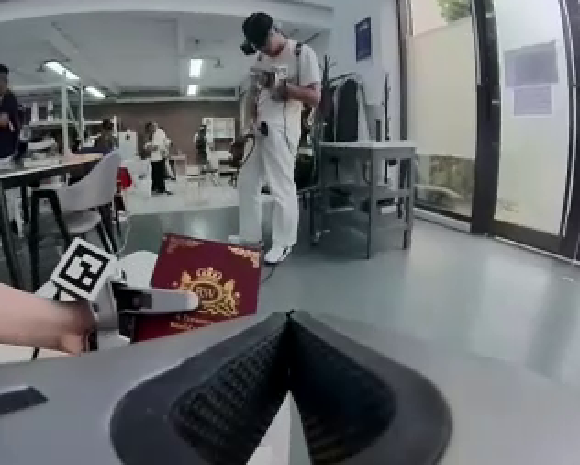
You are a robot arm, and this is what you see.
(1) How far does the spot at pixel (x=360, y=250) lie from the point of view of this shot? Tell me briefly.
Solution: The spot at pixel (x=360, y=250) appears at a camera distance of 199.0 cm.
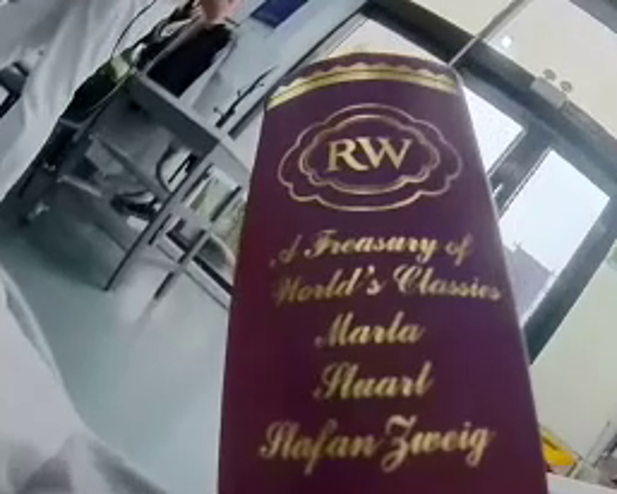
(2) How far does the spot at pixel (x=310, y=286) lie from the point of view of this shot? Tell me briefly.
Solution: The spot at pixel (x=310, y=286) appears at a camera distance of 6.8 cm.
